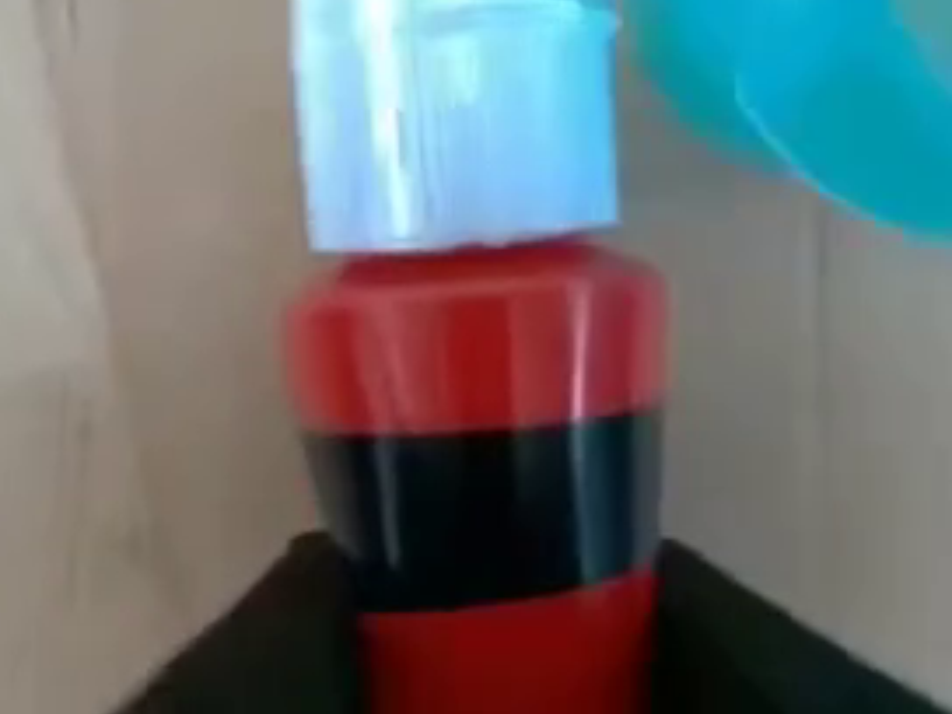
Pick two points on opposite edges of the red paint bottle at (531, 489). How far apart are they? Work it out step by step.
Physical size ~ 2.7 cm
Edge pixels: (323, 500), (655, 484)
Size in the image = sqrt((655 - 323)**2 + (500 - 484)**2) = 332 px
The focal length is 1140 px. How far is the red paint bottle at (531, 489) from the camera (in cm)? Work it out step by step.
Distance = focal length * physical size / size in the image = 1140 * 2.7 / 332 = 9.3 cm
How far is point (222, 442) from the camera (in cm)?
11.7
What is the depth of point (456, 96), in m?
0.086
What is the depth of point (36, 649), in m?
0.120
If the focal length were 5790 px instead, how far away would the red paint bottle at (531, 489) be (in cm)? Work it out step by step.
Distance = focal length * physical size / size in the image = 5790 * 2.7 / 332 = 47.1 cm
